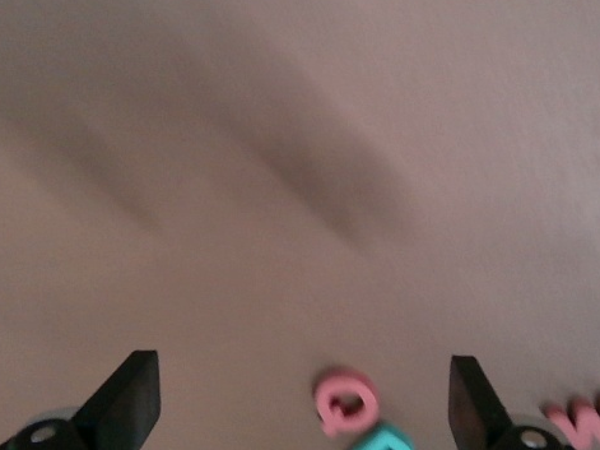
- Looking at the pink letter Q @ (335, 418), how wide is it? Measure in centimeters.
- about 3.2 cm
